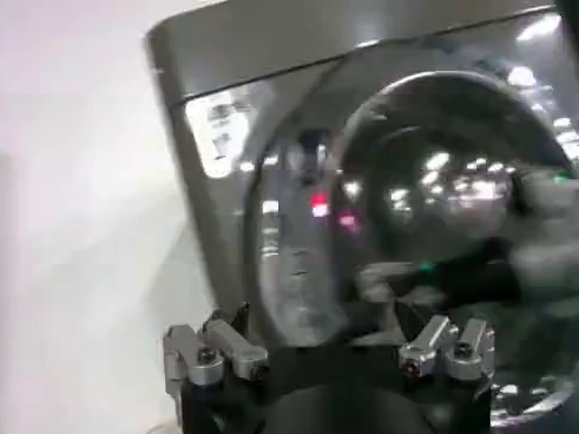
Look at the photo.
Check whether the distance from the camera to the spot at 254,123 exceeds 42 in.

nope

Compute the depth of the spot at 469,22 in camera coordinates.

It's 23.6 in away.

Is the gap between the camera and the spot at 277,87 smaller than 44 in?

yep

